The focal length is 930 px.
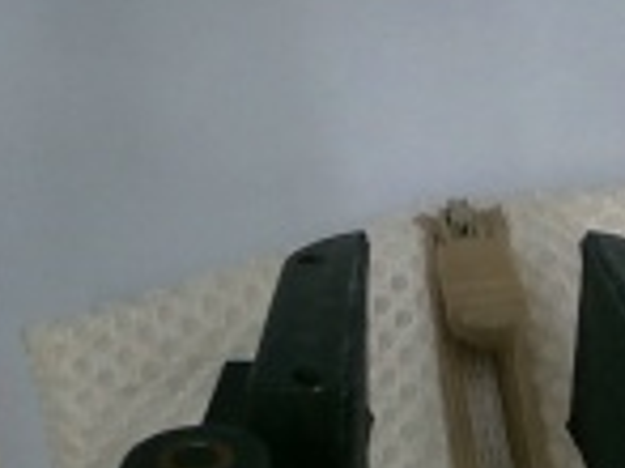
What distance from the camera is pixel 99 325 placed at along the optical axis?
14.3 centimetres

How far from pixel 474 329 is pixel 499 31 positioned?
6.2cm

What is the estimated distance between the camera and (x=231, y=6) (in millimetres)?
158

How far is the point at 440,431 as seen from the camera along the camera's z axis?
0.379ft

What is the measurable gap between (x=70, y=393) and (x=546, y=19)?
96mm

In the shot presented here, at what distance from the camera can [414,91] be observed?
15.1 centimetres

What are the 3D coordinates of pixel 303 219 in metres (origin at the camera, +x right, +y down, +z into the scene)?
(-0.001, -0.002, 0.150)

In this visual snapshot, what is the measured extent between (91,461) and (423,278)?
57 mm

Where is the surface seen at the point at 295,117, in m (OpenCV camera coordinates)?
(-0.002, -0.019, 0.153)

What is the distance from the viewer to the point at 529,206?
14.4cm

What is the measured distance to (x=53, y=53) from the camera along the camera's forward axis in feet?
0.527

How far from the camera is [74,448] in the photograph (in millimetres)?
145

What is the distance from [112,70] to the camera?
159mm

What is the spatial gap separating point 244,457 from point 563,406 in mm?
59

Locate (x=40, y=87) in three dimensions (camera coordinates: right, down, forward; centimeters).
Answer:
(-4.5, -2.5, 16.0)

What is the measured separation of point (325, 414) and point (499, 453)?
0.047 metres

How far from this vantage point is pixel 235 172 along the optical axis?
15.3cm

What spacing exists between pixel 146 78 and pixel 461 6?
54mm
